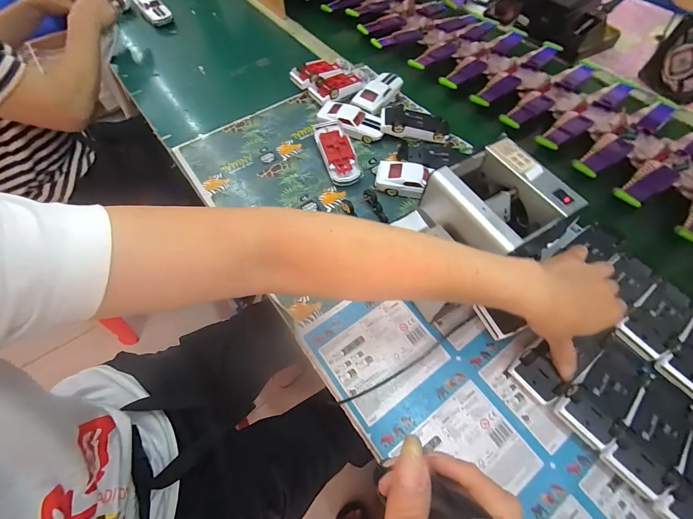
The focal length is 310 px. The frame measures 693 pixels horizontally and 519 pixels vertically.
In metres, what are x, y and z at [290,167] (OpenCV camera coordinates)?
(-0.101, -0.166, 0.557)

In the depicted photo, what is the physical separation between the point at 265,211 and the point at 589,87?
30.59 inches

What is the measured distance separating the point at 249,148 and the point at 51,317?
46.5 centimetres

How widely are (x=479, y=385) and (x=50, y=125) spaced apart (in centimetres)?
86.8

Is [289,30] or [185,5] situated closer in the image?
[289,30]

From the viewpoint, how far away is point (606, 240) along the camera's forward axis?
1.457 feet

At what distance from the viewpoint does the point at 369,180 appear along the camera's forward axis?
53.9cm

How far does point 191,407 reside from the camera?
0.486 m

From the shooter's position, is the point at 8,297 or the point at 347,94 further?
the point at 347,94

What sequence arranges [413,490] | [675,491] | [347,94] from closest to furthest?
[413,490] → [675,491] → [347,94]

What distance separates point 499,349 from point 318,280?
28.1 centimetres

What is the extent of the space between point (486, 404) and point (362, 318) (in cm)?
18.1

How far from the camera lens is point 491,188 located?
39.7 cm

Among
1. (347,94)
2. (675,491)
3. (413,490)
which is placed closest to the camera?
(413,490)

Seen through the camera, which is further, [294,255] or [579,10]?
[579,10]

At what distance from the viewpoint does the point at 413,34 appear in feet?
2.409

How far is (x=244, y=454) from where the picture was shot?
499 mm

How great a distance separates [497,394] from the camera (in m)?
0.373

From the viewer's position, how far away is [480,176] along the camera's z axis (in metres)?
0.397

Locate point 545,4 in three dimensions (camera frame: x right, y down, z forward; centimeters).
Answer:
(46.4, -59.7, 72.0)

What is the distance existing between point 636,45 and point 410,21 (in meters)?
0.573

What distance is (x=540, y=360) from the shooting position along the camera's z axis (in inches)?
14.18

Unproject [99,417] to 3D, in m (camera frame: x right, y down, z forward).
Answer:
(-0.251, 0.161, 0.313)
